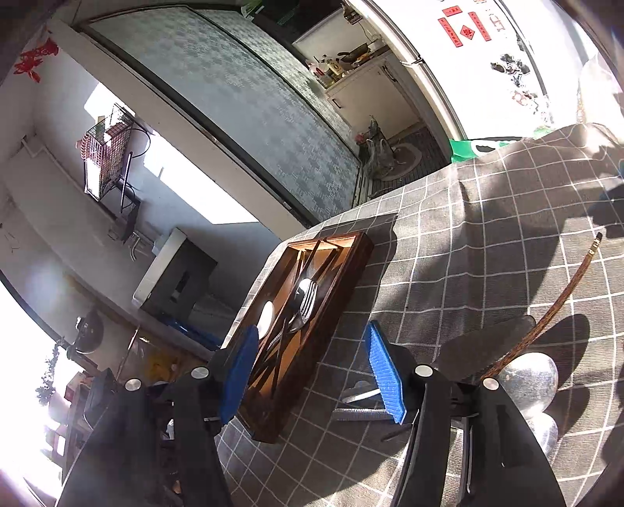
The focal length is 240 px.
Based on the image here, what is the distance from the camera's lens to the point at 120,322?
0.978 meters

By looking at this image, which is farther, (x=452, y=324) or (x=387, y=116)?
(x=387, y=116)

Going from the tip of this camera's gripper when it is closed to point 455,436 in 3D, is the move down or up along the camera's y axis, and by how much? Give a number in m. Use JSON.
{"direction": "down", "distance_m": 0.084}

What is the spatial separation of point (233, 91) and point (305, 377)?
1.231 meters

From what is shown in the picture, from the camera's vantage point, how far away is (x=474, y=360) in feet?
0.449

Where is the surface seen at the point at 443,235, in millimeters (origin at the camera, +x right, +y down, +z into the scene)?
(144, -30, 231)

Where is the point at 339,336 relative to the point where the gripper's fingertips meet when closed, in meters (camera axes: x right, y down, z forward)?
(0.030, 0.045, 0.126)

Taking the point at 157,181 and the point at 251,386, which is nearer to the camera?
the point at 251,386

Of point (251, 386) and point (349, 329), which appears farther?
point (251, 386)

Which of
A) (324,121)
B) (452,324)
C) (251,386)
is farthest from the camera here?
(324,121)

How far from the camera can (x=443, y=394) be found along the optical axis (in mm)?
61

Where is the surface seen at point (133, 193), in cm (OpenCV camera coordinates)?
(-77.1, -30.2, 79.6)

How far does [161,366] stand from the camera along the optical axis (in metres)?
1.038

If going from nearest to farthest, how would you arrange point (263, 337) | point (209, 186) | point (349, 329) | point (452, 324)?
1. point (452, 324)
2. point (349, 329)
3. point (263, 337)
4. point (209, 186)

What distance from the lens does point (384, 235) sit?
29.9 centimetres

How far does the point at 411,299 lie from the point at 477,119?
27.23 inches

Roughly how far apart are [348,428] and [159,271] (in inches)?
36.28

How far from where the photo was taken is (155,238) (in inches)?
39.84

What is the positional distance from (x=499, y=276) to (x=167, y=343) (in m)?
1.393

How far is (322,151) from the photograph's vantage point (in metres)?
1.329

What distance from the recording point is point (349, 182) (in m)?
1.445

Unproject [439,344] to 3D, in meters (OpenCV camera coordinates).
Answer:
(0.106, 0.067, 0.169)

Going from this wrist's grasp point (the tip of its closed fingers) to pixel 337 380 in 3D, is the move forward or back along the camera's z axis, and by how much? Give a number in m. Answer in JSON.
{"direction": "forward", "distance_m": 0.088}

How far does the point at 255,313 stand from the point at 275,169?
0.762 meters

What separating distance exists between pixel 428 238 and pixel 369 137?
1.651 metres

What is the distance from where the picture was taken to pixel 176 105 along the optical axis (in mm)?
646

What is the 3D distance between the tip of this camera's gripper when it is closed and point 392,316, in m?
0.121
